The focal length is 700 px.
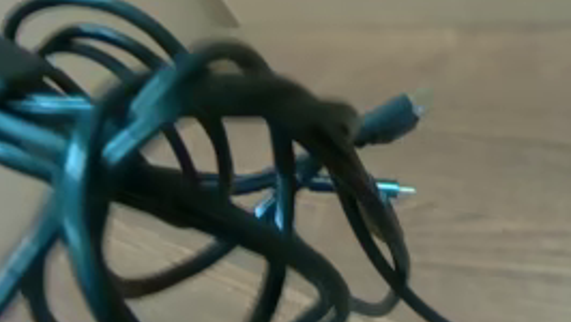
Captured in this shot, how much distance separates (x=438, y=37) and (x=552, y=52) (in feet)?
0.54

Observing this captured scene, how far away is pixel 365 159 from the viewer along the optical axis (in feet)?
2.42

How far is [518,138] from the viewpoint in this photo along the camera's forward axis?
638mm

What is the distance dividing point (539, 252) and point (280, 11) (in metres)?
0.62

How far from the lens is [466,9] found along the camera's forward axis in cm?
79.0

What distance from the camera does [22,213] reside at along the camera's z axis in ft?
3.40

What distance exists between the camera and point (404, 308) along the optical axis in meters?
0.58

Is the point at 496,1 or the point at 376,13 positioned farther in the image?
the point at 376,13

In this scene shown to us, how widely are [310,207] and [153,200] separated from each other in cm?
61.1

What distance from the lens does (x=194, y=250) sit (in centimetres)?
79.0

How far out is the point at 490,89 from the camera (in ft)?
2.32

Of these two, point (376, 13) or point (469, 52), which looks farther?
point (376, 13)

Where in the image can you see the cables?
[258, 112]

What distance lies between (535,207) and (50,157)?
51.5cm

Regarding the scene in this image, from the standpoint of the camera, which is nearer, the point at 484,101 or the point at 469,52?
the point at 484,101

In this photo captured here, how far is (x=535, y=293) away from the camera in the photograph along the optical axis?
0.52 m

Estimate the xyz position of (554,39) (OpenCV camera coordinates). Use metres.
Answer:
(0.286, -0.128, 0.707)

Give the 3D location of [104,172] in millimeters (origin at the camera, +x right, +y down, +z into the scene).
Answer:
(-29, 2, 117)
